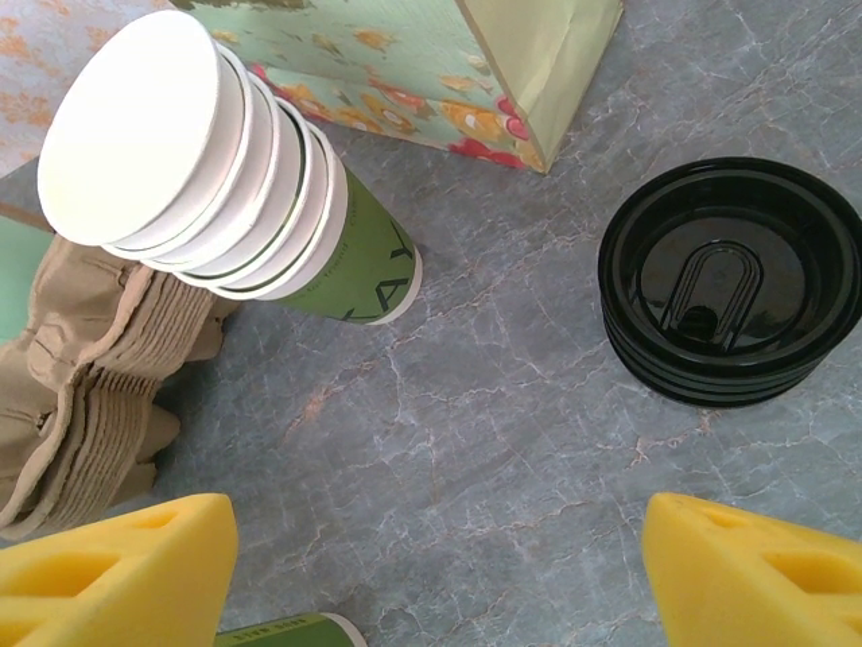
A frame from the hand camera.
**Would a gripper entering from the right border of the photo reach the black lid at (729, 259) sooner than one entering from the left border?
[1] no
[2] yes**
2

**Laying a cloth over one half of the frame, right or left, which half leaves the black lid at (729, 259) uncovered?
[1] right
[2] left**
2

